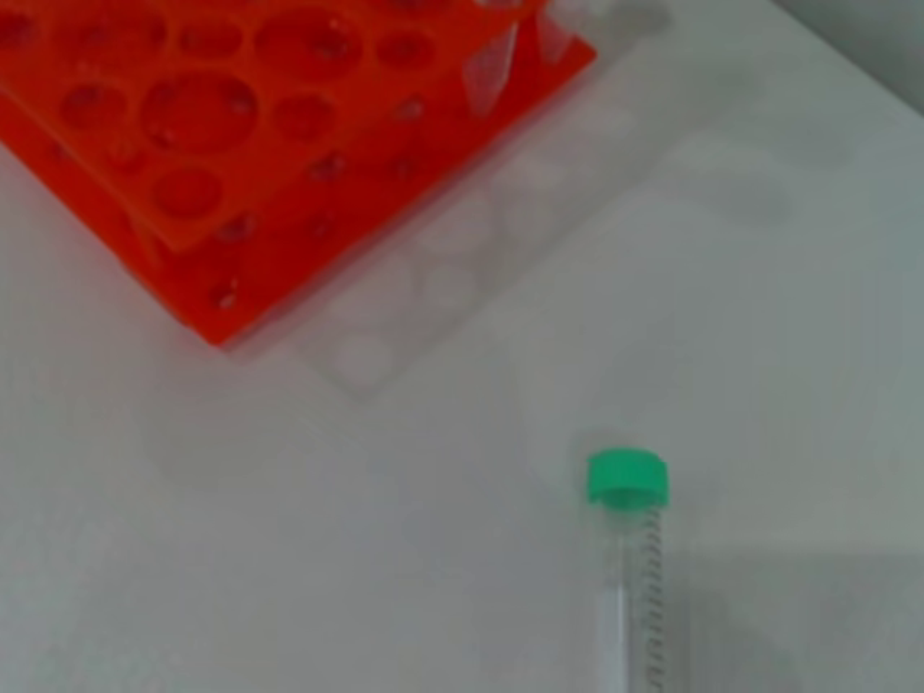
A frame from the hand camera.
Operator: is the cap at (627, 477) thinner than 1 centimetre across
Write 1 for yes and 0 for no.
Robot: 0
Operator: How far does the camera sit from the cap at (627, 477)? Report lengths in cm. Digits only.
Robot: 25.6
